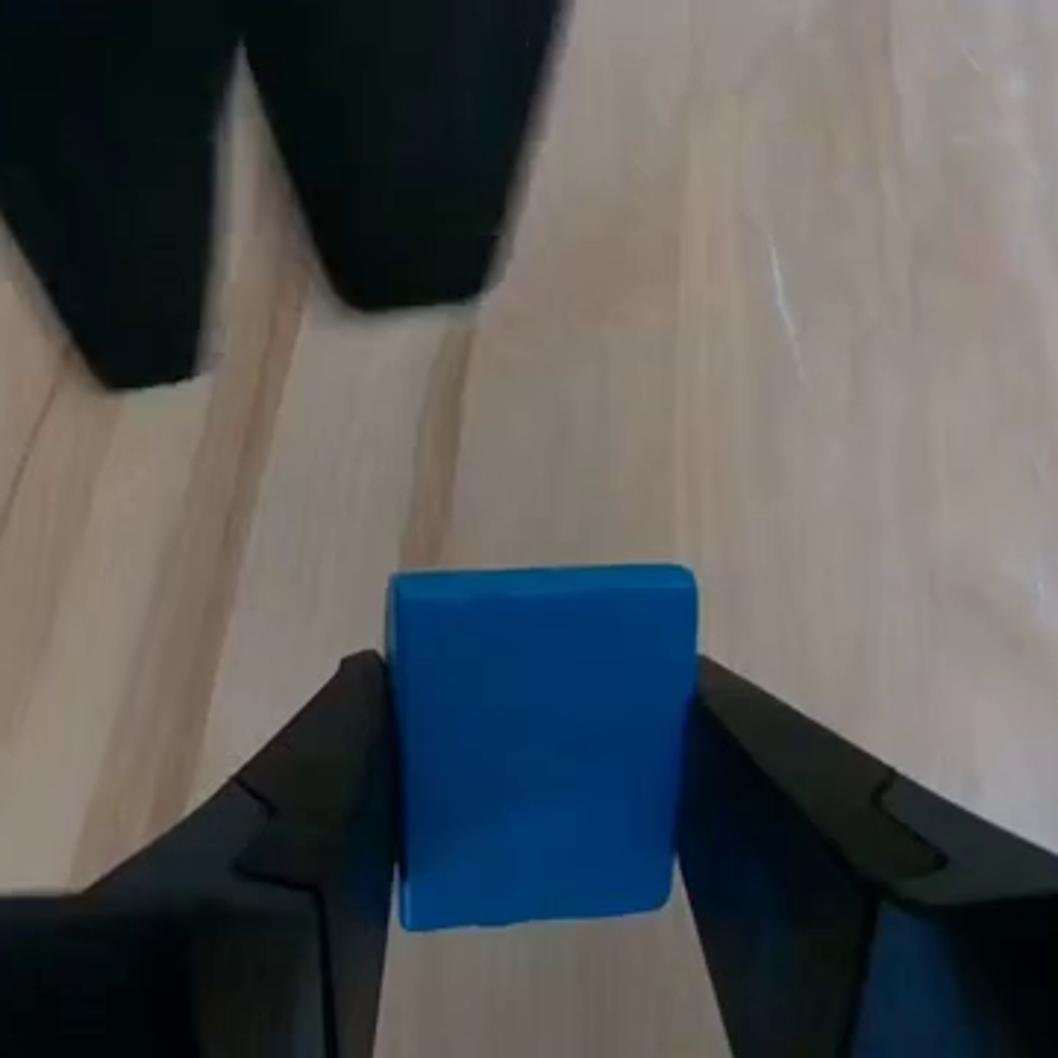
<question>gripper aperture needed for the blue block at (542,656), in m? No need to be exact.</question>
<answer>About 0.03 metres.</answer>
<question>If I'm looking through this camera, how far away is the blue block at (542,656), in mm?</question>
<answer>About 89 millimetres.</answer>
